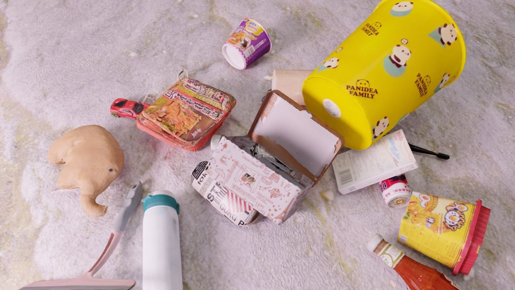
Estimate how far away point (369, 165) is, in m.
0.733
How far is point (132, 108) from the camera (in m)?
0.877
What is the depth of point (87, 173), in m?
0.711
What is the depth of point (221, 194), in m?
0.701
